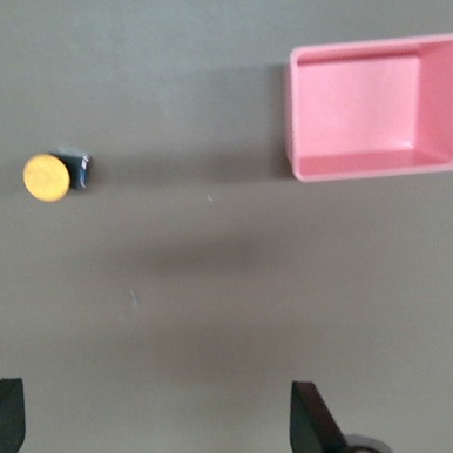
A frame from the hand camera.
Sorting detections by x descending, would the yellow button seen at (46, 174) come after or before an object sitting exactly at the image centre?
after
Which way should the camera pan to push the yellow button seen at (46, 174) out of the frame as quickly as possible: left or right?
right
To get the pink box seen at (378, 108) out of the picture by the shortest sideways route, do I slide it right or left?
right
